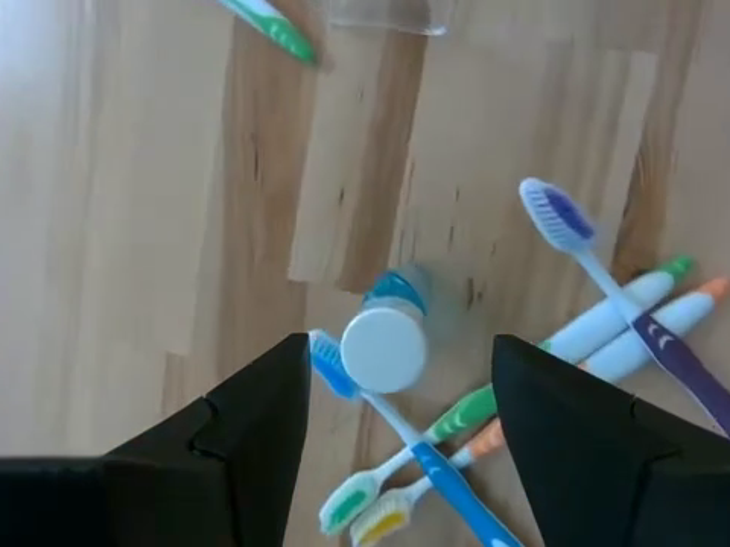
Depth to the blue-bristled toothbrush at (479, 523), please.
approx. 22.6cm
In which direction and by how much should the end effector translate sideways to align with the blue-bristled toothbrush at (479, 523)?
right: 4.8cm
